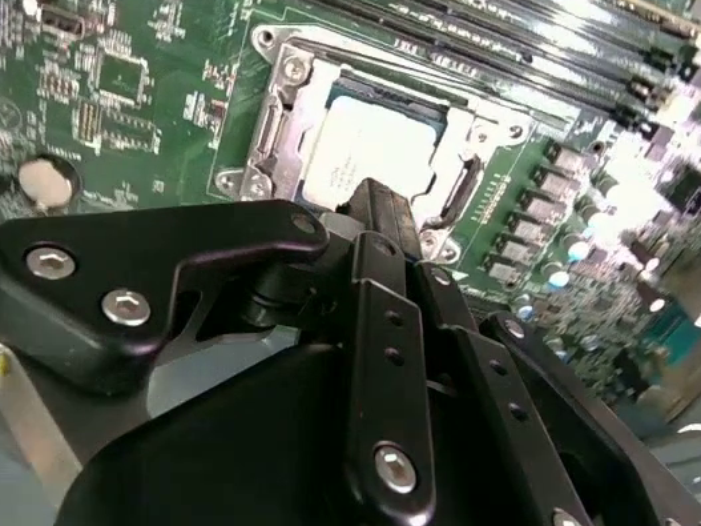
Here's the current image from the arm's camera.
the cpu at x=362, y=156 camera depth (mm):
189
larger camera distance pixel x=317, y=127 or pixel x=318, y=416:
pixel x=317, y=127
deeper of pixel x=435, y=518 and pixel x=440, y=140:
pixel x=440, y=140
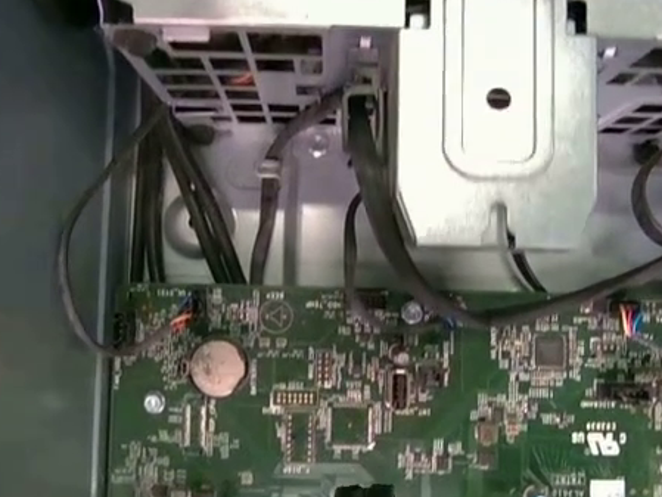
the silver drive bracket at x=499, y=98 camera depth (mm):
142
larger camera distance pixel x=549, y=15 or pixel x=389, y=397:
pixel x=389, y=397
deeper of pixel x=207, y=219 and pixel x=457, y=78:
pixel x=207, y=219
